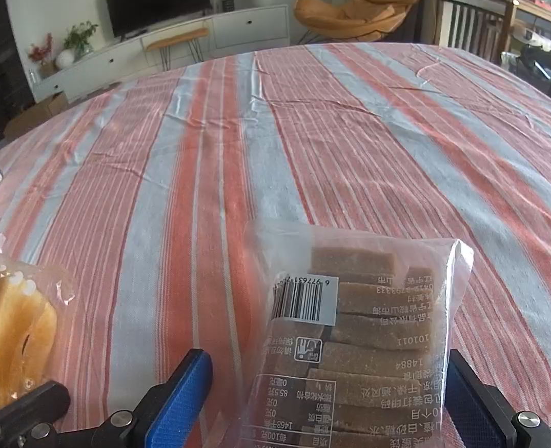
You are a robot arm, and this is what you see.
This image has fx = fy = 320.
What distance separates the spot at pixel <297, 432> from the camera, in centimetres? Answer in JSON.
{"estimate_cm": 7.9}
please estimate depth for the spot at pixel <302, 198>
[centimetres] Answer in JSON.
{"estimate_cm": 18.0}
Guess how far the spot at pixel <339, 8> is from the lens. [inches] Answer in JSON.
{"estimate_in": 69.0}
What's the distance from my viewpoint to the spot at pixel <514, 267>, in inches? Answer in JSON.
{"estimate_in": 5.0}
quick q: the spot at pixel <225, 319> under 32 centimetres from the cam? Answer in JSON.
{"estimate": true}
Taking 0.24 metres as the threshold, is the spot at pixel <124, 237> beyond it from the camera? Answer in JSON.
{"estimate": false}
